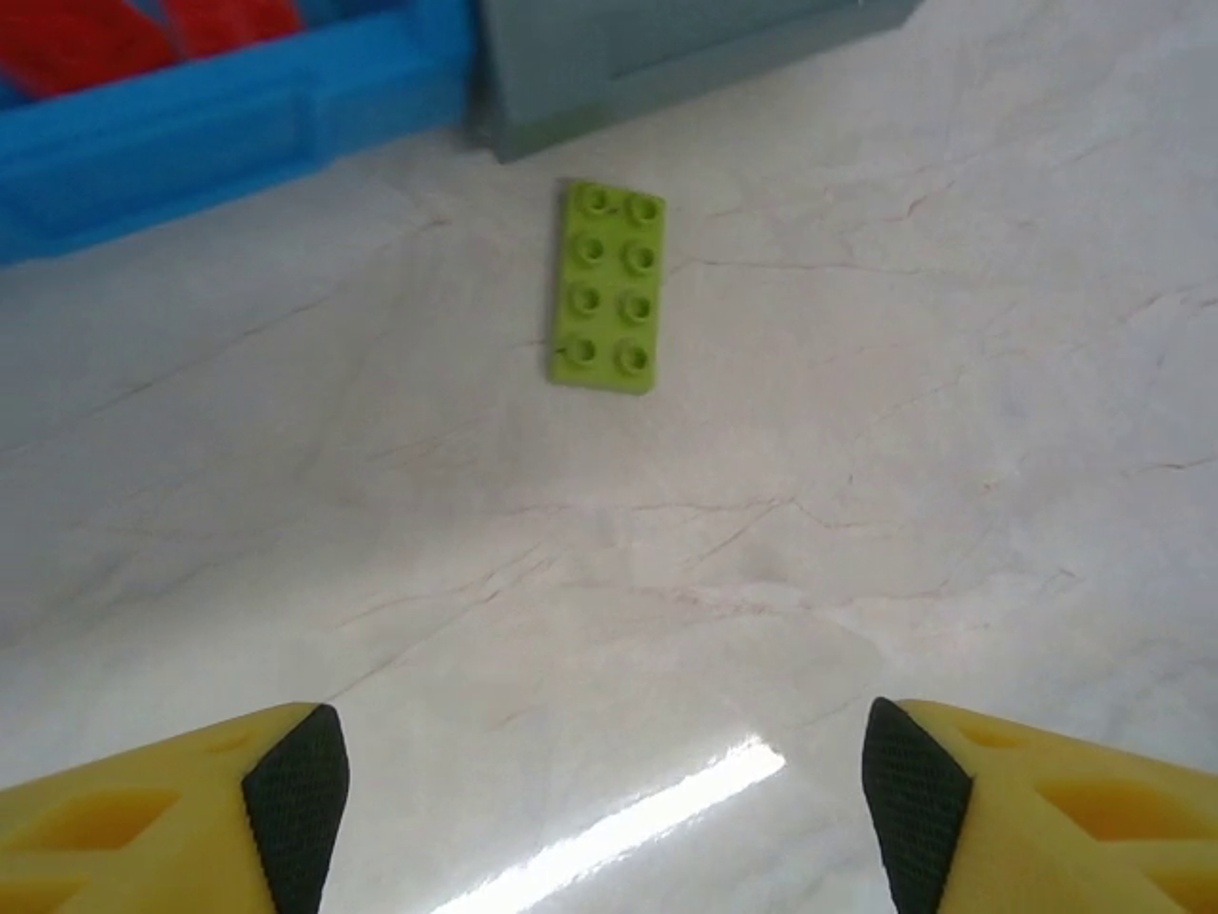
The side of the image the blue bin near (229, 117) must move toward to reach the flat green plate near (609, 286) is the right.
Left/right direction to push the grey bin near (667, 59) to the blue bin near (229, 117): left.
In this shot, the vertical image direction of the flat green plate near (609, 286) with respect to the grey bin near (667, 59) is down.
